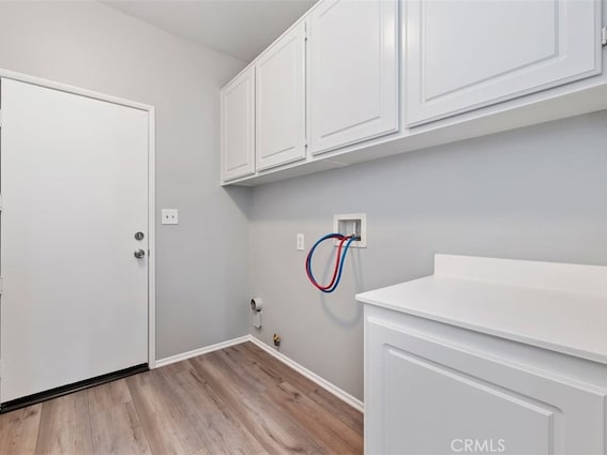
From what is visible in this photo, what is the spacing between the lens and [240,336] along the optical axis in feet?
8.28

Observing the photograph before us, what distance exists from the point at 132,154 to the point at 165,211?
459 mm

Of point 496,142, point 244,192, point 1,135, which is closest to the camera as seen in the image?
point 496,142

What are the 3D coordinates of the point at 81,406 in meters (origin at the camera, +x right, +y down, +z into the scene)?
(-1.31, 1.05, 1.59)

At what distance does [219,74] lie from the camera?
7.81 ft

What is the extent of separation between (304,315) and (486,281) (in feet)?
3.94

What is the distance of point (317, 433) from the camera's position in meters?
1.44

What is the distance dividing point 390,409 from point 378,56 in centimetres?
133

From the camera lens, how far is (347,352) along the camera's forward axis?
5.66ft

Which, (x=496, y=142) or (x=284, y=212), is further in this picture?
(x=284, y=212)

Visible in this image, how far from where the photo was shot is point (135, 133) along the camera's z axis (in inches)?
77.2

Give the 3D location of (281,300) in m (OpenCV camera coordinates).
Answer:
(-0.19, 0.58, 2.23)

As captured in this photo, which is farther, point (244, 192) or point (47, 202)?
point (244, 192)

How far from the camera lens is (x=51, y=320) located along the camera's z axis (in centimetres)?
167

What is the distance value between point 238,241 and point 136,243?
2.70 ft

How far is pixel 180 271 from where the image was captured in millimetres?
2194

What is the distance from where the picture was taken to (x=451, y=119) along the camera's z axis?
1028 millimetres

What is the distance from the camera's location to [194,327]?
226cm

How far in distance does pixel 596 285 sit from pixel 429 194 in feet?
2.10

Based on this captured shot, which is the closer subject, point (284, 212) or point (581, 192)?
point (581, 192)

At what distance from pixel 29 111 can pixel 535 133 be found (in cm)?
256

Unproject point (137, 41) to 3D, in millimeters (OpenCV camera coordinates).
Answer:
(-1212, -1355, 1979)

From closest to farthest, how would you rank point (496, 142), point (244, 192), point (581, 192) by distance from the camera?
1. point (581, 192)
2. point (496, 142)
3. point (244, 192)
